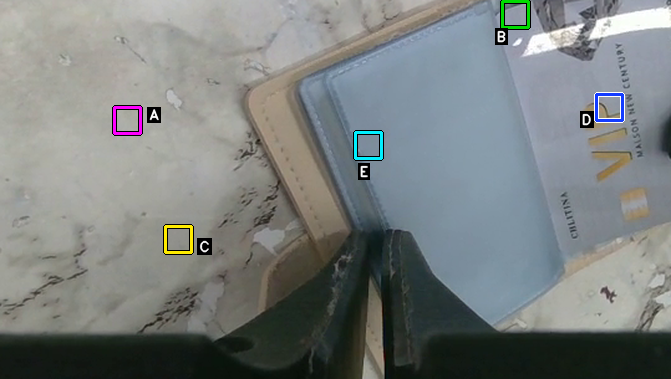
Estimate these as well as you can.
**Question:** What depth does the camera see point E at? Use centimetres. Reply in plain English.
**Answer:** Approximately 14.6 cm.

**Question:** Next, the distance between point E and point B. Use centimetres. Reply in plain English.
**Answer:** Straight line: 5.8 cm.

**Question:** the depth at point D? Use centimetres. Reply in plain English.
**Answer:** About 15.5 cm.

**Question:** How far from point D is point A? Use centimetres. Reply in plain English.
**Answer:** 13.4 cm

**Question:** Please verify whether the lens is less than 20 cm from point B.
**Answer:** Yes

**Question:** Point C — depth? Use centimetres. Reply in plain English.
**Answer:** Estimated at 14.3 cm.

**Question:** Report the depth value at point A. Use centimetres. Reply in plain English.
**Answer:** Estimated at 13.4 cm.

